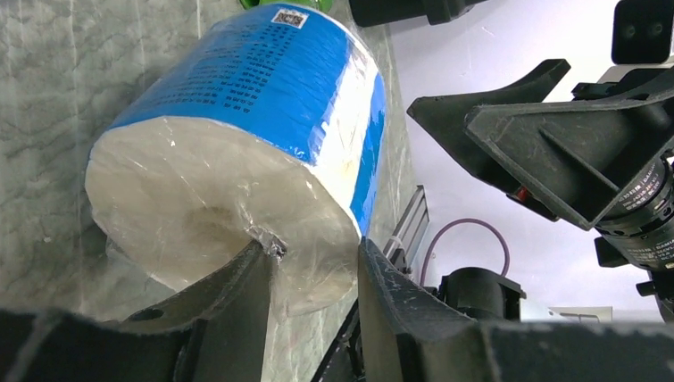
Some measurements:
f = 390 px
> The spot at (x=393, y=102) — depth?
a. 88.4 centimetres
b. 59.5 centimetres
b. 59.5 centimetres
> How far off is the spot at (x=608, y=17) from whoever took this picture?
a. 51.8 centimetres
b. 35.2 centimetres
a. 51.8 centimetres
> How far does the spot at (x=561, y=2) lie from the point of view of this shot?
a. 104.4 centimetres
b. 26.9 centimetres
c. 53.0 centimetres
c. 53.0 centimetres
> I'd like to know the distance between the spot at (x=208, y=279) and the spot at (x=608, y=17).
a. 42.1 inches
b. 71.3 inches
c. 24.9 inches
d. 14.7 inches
c. 24.9 inches
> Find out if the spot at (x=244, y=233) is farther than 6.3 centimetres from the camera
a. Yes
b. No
a. Yes
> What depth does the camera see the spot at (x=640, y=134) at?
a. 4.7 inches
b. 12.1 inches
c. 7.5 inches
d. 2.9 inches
c. 7.5 inches
